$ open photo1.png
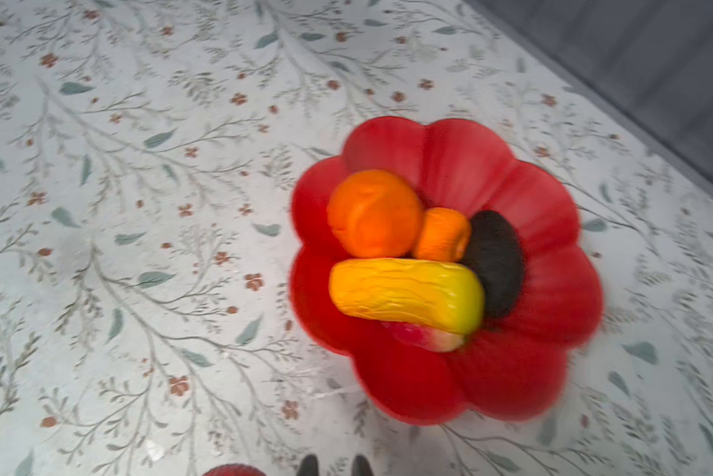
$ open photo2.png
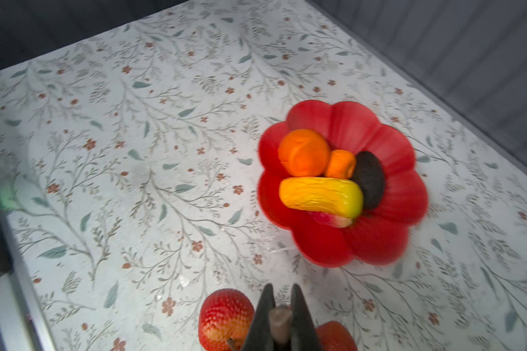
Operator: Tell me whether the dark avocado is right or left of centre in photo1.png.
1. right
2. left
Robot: 1.
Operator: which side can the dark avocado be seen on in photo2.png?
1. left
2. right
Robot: 2.
